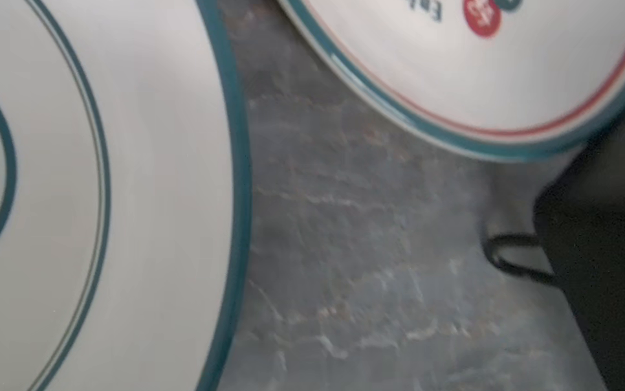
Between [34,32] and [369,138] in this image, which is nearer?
[34,32]

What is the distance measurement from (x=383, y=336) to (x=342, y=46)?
88mm

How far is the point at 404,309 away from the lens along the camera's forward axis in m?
0.162

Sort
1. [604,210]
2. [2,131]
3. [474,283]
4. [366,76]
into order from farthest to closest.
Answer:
[474,283]
[604,210]
[366,76]
[2,131]

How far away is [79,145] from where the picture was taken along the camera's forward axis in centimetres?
9.9

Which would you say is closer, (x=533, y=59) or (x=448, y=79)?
(x=448, y=79)

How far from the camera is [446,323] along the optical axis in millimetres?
172

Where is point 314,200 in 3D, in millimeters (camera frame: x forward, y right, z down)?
(143, -1, 2)

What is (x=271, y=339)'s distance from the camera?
13.3 centimetres

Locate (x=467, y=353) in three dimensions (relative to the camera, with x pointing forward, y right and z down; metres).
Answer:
(0.177, 0.052, 0.053)

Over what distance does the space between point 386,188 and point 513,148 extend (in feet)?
0.124

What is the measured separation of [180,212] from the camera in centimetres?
10.6

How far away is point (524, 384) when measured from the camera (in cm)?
19.3

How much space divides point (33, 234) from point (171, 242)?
34 millimetres

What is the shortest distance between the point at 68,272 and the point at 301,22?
0.276 feet

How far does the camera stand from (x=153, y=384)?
0.101m

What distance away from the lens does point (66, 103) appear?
3.83 inches

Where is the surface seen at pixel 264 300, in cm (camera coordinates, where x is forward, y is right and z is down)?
(13.2, -1.5, 3.0)

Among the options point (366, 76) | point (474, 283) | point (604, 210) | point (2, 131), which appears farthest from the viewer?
point (474, 283)

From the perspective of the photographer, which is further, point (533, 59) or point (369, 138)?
point (533, 59)

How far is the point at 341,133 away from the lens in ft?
0.490

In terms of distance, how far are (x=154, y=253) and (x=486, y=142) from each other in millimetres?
105

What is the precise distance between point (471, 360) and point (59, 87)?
0.536ft
